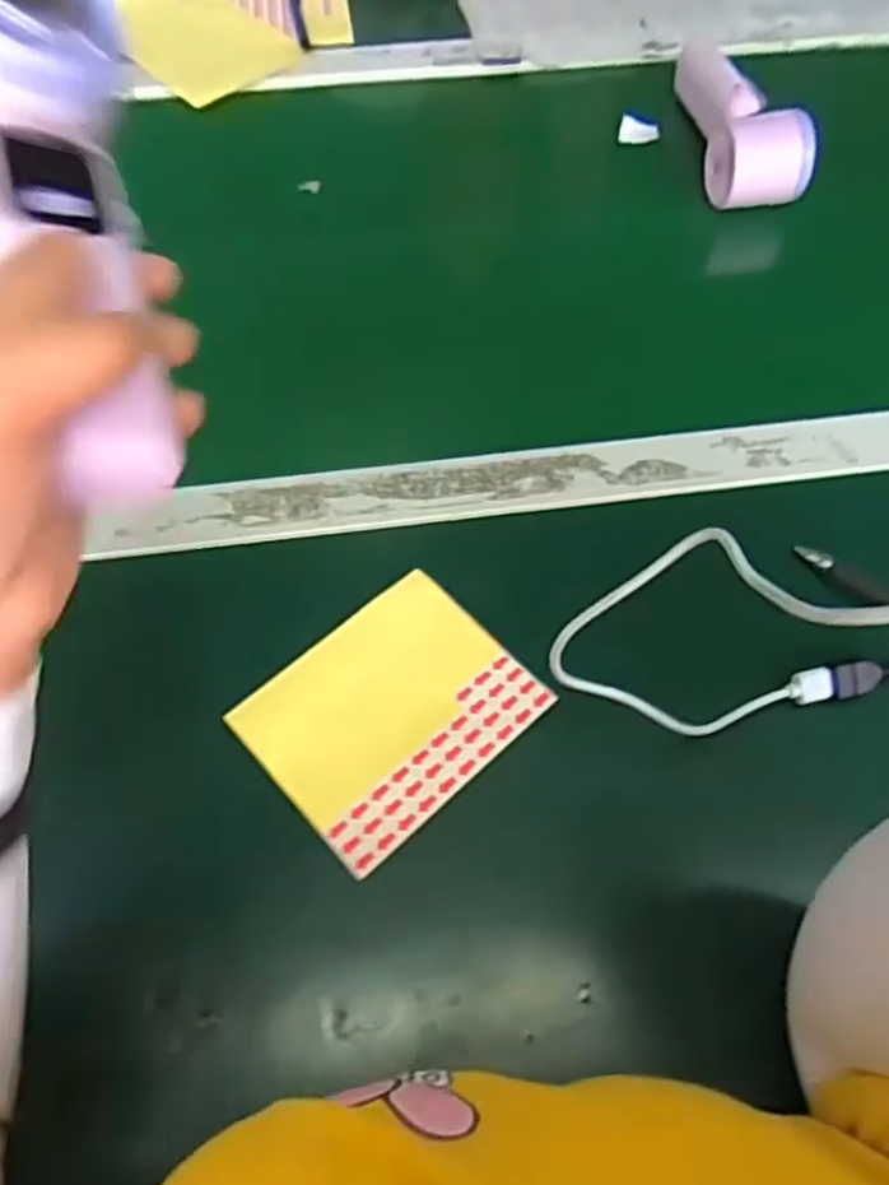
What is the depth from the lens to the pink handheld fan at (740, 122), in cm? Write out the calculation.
Edges: (717, 49), (717, 210)
True span parallel to the image plane ≈ 11.7 cm
Span in the image = 210 - 49 = 161 px
Focal length ≈ 810 px
Depth = focal length · true span / span in the image = 810 · 11.7 / 161 = 58.9 cm
